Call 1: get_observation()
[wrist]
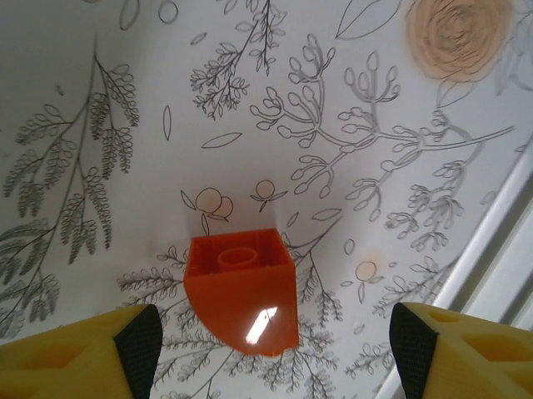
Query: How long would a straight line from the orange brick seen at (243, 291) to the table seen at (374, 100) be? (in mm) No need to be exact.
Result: roughly 80 millimetres
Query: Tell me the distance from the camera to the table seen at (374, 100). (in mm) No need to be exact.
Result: roughly 115 millimetres
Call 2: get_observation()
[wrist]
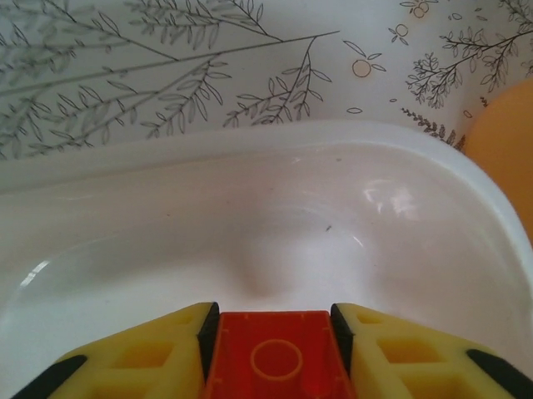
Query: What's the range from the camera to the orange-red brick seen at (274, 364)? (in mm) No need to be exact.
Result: roughly 80 millimetres
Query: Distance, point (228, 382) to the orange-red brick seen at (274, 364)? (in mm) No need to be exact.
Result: roughly 12 millimetres
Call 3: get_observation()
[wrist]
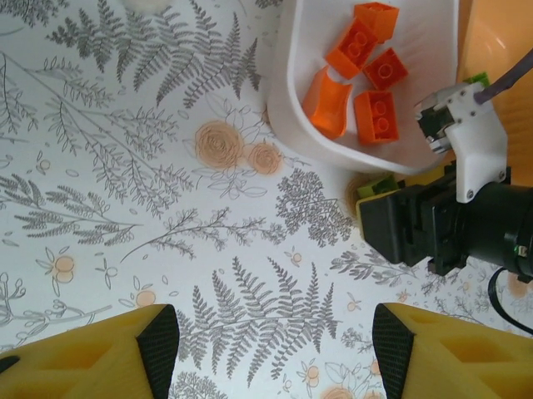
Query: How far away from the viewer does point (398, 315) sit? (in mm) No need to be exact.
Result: roughly 79 millimetres
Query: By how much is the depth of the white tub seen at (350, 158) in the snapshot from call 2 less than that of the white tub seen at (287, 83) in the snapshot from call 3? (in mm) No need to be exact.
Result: 93 millimetres
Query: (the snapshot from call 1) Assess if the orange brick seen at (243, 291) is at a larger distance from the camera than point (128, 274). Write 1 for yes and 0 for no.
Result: 0
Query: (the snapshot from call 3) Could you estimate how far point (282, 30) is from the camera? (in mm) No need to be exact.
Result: roughly 253 millimetres
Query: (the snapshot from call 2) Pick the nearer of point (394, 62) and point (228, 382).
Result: point (228, 382)
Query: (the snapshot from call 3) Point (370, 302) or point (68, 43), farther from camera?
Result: point (370, 302)
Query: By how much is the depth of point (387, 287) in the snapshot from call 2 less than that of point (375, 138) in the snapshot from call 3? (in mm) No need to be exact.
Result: 181 millimetres
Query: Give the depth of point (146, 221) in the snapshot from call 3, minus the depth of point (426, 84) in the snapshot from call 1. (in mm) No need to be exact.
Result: 120 millimetres
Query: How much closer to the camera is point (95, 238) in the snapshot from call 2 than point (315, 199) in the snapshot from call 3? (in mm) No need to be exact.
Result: 184 millimetres
